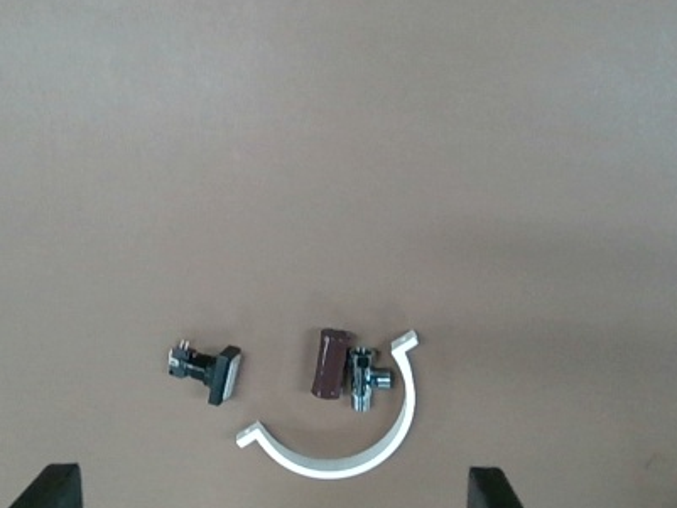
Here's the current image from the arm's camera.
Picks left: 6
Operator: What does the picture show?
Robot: A white curved clip, a dark brown cylinder, a shiny metal fitting and a small black part with metal prongs lie on a plain brownish surface, with two dark gripper tips at the bottom edge.
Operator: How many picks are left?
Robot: There are 6 picks left.
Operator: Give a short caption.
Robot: Small parts on a brownish surface
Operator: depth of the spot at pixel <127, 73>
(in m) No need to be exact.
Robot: 0.58
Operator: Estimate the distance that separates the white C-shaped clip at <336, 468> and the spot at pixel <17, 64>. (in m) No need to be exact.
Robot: 0.48
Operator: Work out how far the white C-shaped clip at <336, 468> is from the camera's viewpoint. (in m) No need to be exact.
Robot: 0.63
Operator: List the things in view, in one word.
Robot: Parts
